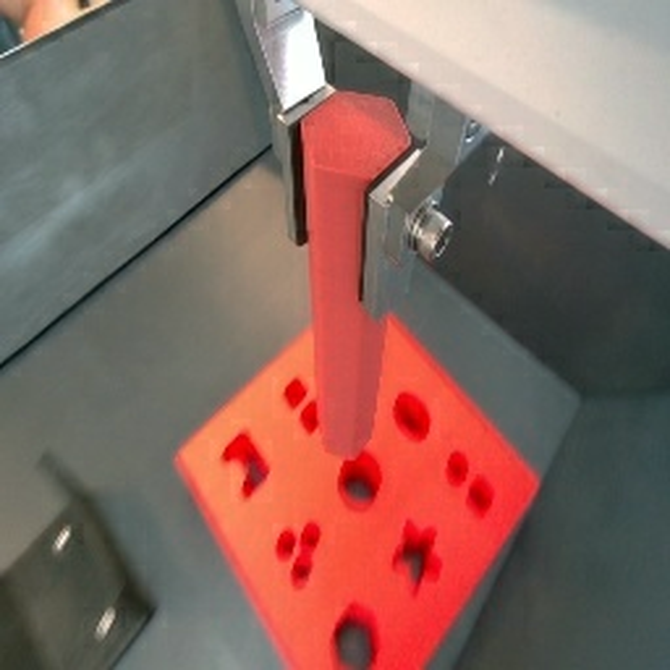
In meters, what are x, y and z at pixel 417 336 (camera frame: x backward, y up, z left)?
(-0.475, -0.001, -0.105)

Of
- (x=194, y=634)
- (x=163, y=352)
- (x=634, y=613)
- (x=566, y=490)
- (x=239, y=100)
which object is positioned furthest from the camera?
(x=239, y=100)

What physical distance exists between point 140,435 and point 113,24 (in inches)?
14.92

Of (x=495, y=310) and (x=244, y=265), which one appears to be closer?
(x=495, y=310)

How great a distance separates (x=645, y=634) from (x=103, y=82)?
66.0cm

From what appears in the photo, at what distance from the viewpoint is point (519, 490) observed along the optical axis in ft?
1.149

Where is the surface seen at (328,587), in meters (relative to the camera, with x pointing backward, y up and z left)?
(-0.318, -0.148, -0.001)

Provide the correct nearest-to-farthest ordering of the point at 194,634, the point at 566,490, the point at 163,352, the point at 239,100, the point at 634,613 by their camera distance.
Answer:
the point at 634,613, the point at 194,634, the point at 566,490, the point at 163,352, the point at 239,100

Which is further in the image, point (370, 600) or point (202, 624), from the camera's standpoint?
point (202, 624)

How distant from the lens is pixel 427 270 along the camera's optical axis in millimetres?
516

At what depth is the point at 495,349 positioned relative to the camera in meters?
0.468

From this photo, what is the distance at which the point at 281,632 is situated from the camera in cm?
30.4

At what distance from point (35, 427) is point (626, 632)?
1.768ft

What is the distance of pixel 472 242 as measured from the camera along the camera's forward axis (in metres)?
0.463

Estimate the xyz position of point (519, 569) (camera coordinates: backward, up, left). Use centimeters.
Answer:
(-35.3, -15.4, -16.8)

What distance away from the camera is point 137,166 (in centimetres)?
52.0

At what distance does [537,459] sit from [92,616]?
0.430 m

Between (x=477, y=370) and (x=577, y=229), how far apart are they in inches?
5.74

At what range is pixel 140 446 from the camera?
1.372ft

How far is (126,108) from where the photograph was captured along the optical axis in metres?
0.512

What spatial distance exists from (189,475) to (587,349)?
0.400m

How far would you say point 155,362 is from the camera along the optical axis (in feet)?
1.510
